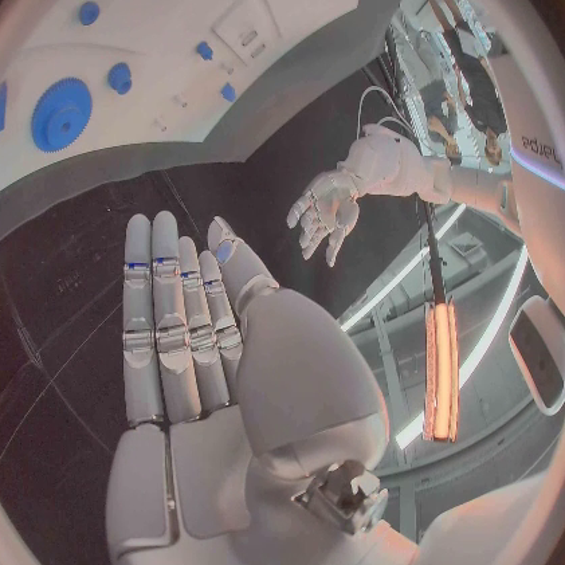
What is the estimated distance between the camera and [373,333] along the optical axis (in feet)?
8.98

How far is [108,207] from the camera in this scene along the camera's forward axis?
481 millimetres

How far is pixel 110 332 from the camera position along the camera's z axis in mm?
458

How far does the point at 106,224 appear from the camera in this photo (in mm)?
478

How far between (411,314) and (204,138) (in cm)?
336.7

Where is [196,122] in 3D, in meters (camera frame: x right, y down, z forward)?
(-0.153, -0.244, 0.265)

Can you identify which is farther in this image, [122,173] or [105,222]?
[105,222]

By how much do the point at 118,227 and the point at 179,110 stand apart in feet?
1.93

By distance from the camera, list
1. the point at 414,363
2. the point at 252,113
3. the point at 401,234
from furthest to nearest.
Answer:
the point at 414,363, the point at 401,234, the point at 252,113

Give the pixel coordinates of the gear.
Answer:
(59, 114)

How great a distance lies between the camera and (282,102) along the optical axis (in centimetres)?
44.2

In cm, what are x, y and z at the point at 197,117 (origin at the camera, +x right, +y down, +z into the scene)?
(-14.6, -24.4, 25.5)

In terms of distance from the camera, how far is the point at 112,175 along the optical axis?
0.18 meters

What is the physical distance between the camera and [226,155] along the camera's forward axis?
0.51 m

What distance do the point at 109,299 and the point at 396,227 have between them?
5.680 feet

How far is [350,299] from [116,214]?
146.0 cm

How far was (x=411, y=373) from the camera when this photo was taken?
2251 millimetres

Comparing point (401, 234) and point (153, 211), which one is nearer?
point (153, 211)

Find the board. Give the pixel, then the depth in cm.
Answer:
(150,126), 18.1 cm
